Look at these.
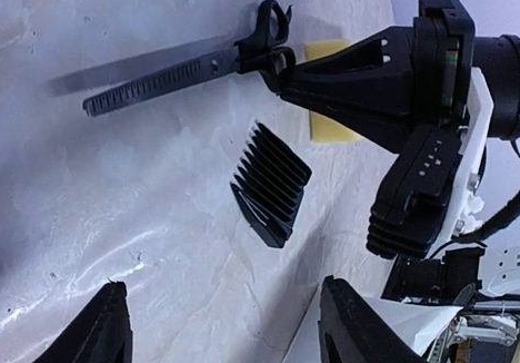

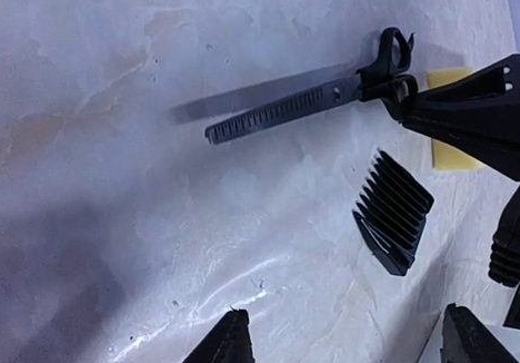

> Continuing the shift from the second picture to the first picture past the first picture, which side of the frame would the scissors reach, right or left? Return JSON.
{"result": "left"}
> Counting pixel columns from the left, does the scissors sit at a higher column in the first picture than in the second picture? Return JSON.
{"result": "no"}
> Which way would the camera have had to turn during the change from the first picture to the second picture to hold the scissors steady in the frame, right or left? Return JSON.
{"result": "right"}
